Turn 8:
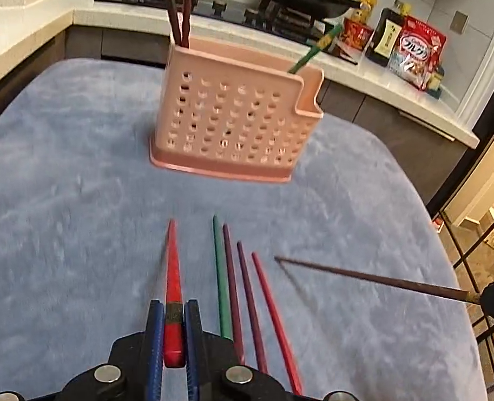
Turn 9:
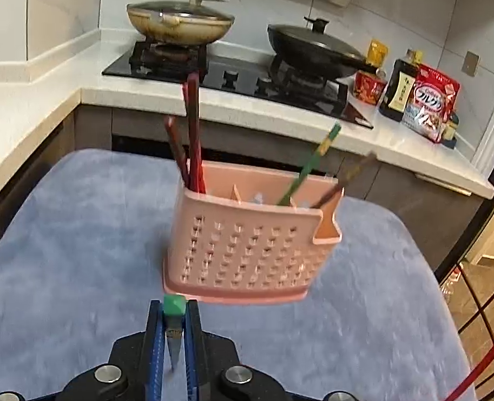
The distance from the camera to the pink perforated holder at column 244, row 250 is 333 mm.
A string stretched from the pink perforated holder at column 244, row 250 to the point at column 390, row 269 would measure 321 mm.
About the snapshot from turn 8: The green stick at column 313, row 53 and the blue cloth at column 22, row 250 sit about 352 mm from each other.
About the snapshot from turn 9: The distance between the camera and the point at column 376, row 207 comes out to 683 mm.
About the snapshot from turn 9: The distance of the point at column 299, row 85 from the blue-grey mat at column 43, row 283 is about 922 mm.
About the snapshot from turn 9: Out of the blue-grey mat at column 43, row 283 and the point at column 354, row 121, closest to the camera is the blue-grey mat at column 43, row 283.
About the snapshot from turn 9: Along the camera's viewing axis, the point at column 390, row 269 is 523 mm out.
